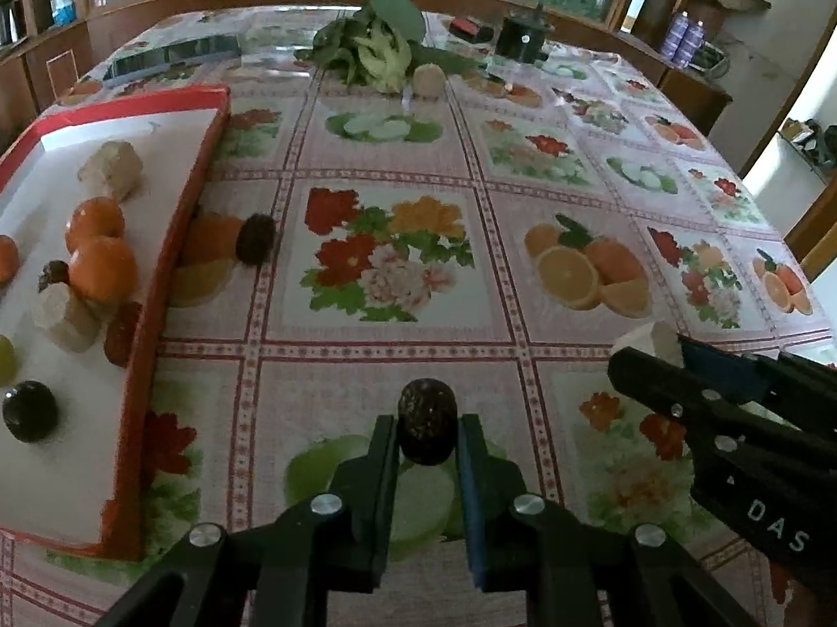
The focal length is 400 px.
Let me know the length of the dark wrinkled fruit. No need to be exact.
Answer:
27 mm
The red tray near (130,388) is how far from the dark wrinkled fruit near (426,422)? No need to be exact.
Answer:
102 mm
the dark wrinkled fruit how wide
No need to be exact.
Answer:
18 mm
